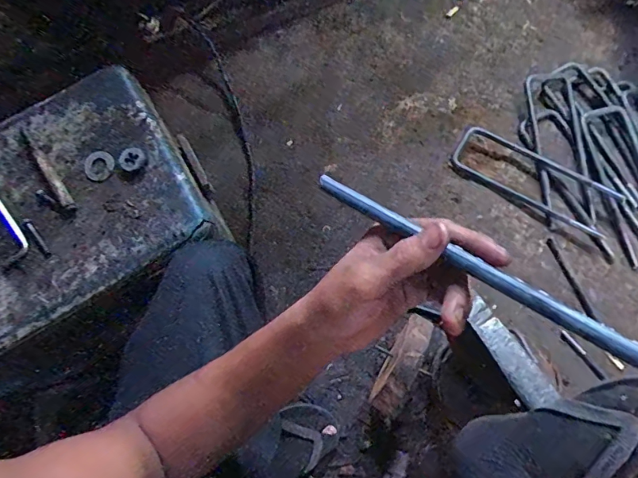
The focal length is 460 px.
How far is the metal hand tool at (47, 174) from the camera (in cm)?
66.3
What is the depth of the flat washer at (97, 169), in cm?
67.4
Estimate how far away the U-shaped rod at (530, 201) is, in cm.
104.4
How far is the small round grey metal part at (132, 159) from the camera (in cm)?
66.0
